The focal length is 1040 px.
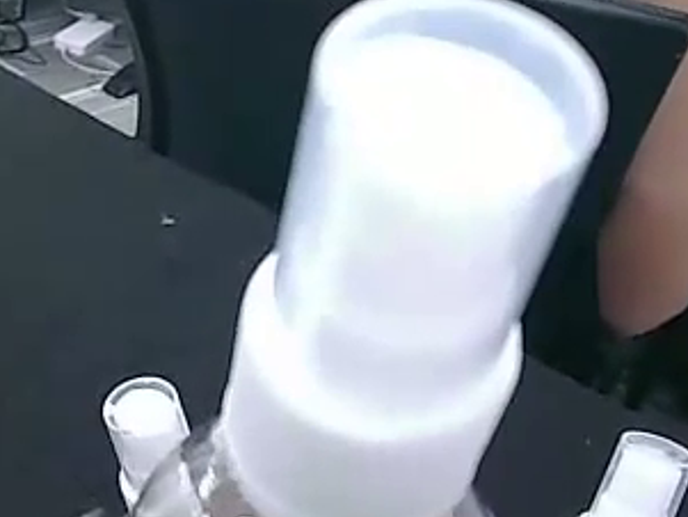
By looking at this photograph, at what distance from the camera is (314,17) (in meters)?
0.595

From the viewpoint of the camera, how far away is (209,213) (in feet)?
1.769

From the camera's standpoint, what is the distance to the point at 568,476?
443 mm

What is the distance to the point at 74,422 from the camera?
1.316 ft

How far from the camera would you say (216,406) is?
1.401ft

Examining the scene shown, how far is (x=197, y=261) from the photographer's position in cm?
50.3

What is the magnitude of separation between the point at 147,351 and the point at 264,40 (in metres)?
0.250

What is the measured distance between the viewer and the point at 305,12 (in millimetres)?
596

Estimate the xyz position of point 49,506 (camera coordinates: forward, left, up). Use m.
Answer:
(0.365, 0.108, -0.091)

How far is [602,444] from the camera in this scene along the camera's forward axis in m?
0.465

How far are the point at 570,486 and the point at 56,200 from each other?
282 millimetres

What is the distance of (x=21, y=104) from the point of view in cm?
58.6

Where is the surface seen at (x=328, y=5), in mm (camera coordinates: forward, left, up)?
(587, 10, 137)

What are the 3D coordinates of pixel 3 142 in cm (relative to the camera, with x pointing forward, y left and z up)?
(54.9, 18.3, 6.3)
